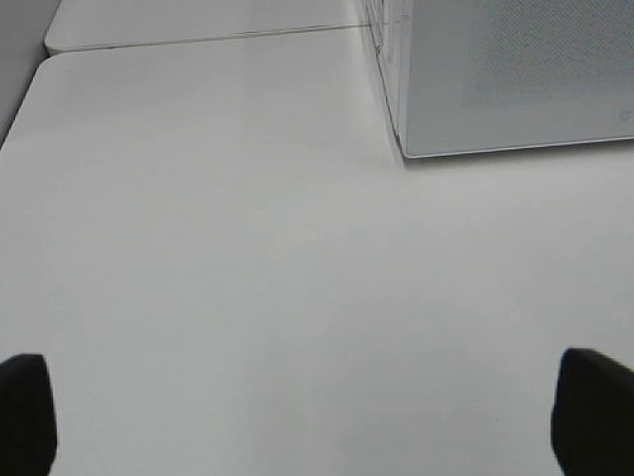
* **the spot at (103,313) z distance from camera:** 45.0 centimeters
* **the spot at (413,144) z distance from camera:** 50.8 centimeters
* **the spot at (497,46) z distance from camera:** 44.5 centimeters
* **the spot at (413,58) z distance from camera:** 45.0 centimeters
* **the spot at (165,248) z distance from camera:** 48.9 centimeters
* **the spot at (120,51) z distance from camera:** 69.4 centimeters
